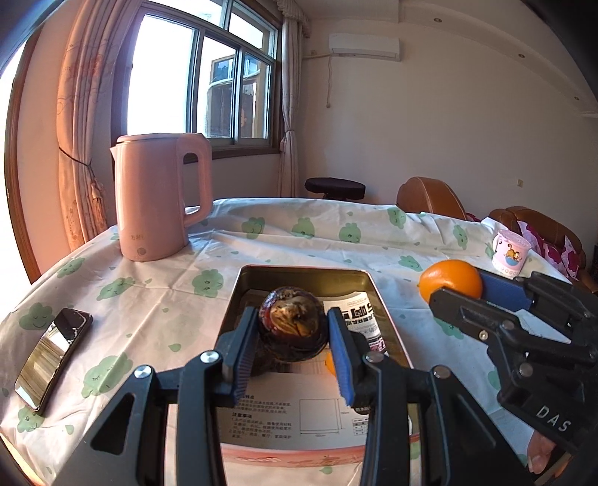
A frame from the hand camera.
**Is the surface at (384, 83) located more distant from the camera compared to the surface at (225, 417)?**
Yes.

**how far away is the surface at (208, 255) from the camera in this shot
[metres] Digits only.**
0.36

**Let me know the depth of the surface at (456, 118). [metres] Digits only.**
1.65

**what is distance of the surface at (207, 262) to the camera
[metres] Digits only.**
0.34

**Looking at this photo, would you say the surface at (372, 82) is nearer to the camera than the surface at (193, 160)?**
No.

**How far apart are the surface at (193, 160) and the surface at (456, 118) in real space, point to point in metres? Digits only.**
2.58

**How far do you reckon the surface at (207, 262) is from the surface at (208, 255) in metres? Digits only.**
0.02

**Measure how far the surface at (372, 82) and the surface at (384, 83) are from each other. [metres] Digits only.**
0.13

